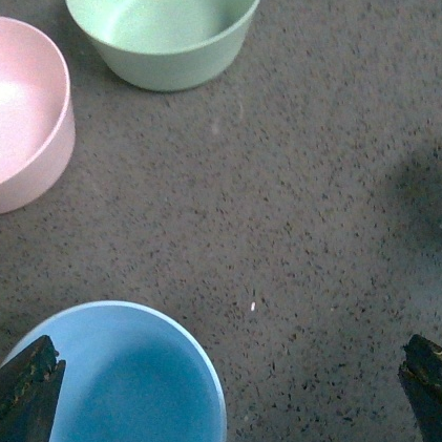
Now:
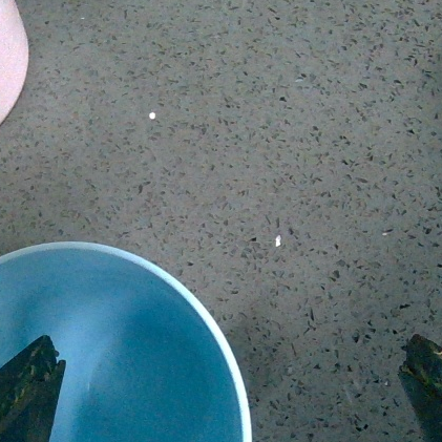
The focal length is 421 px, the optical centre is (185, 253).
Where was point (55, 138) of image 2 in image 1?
[87, 207]
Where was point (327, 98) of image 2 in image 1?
[298, 202]
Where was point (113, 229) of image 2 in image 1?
[127, 284]
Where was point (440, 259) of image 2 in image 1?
[370, 332]
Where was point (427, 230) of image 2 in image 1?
[363, 309]
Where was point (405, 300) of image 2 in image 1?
[343, 361]
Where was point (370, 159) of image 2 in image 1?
[325, 251]
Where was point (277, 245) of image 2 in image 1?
[252, 309]
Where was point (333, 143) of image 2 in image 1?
[300, 236]
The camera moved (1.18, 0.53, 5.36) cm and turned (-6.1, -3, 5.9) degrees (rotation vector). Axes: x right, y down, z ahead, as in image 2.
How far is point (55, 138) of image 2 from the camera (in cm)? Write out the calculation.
Same point in image 1: (87, 207)
Lens distortion: small
Corrected for the turn = (87, 207) rotated by (6.1, 3, -5.9) degrees = (102, 171)
Shift in x = 102 - 55 = 47 px
Pixels from centre = 102 - 185 = -83 px
Depth = (focal length · move right - pixels from centre · move ahead) / shift = (421 · 1.18 - (-83) · 5.36) / 47 = (496.78 - (-444.88)) / 47 = 941.66 / 47 = 20.0 cm
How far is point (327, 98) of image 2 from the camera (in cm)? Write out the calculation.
Same point in image 1: (298, 202)
Lens distortion: small
Corrected for the turn = (298, 202) rotated by (6.1, 3, -5.9) degrees = (316, 142)
Shift in y = 142 - 98 = 44 px
Pixels from centre = 142 - 253 = -111 px
Depth = (focal length · move down - pixels from centre · move ahead) / shift = (421 · 0.53 - (-111) · 5.36) / 44 = (223.13 - (-594.96)) / 44 = 818.09 / 44 = 18.6 cm
